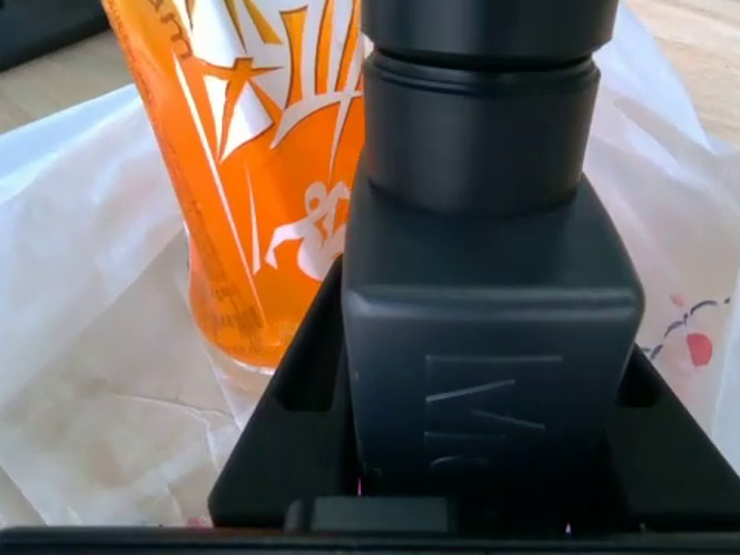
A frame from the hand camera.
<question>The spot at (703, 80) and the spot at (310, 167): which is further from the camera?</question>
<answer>spot at (703, 80)</answer>
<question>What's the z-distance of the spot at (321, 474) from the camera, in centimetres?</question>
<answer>6.9</answer>
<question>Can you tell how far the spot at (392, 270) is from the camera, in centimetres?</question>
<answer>6.0</answer>
